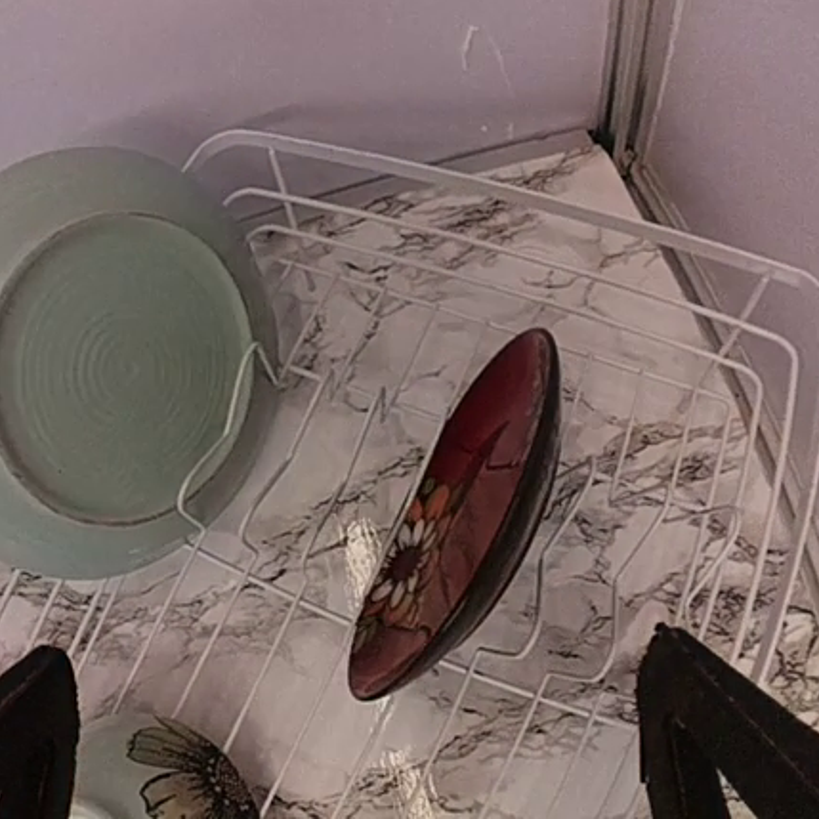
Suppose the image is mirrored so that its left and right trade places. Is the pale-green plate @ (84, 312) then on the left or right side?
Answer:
right
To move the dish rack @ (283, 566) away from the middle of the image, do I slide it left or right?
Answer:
left
